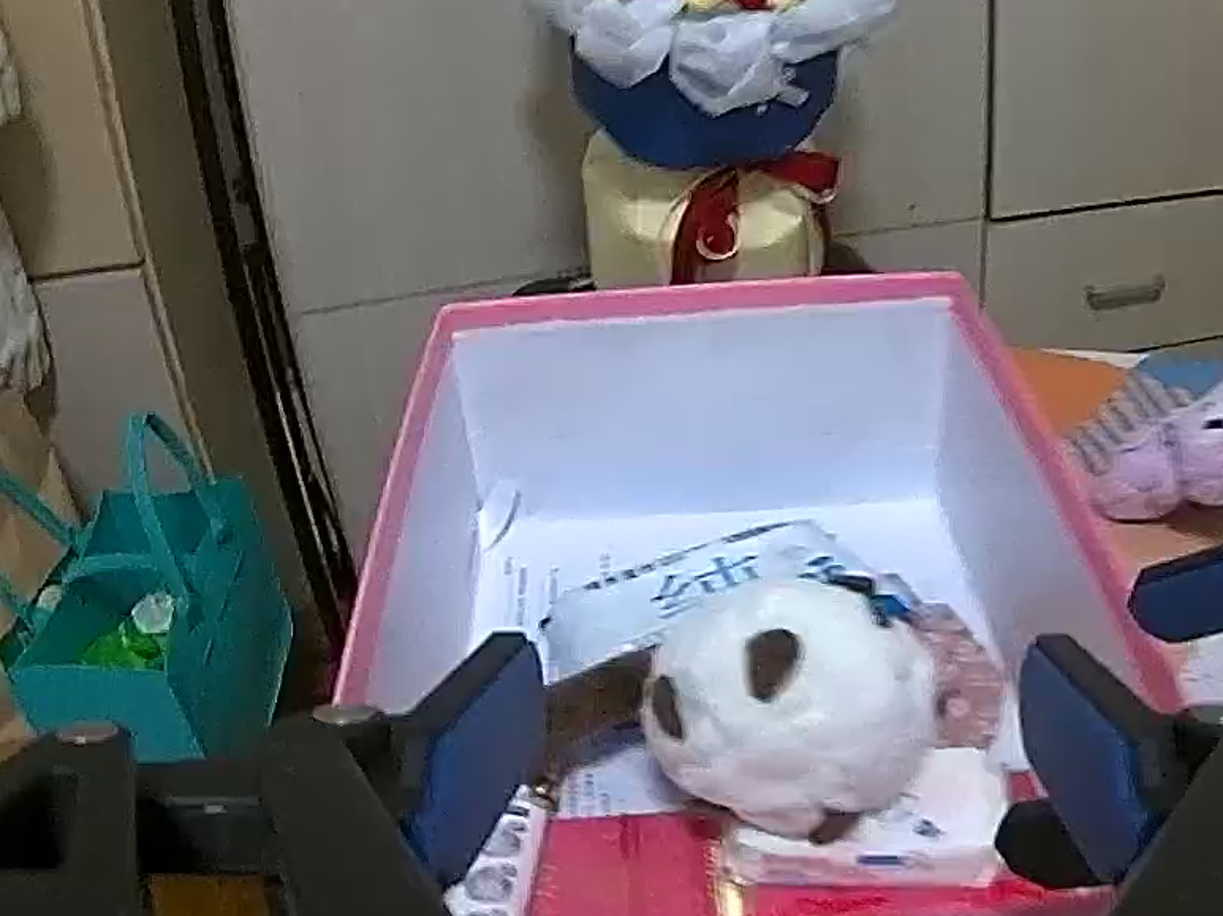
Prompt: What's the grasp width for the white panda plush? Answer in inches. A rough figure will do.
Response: approximately 3 inches

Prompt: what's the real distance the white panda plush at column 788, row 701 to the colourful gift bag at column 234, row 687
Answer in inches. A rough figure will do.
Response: approximately 34 inches

